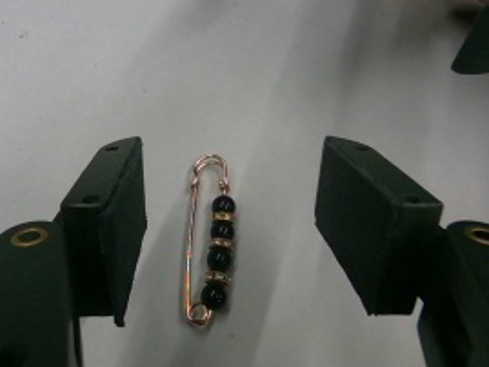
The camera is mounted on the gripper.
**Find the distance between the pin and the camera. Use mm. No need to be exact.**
113 millimeters, roughly.

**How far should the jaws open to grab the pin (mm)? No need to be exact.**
That'd be about 14 millimeters.

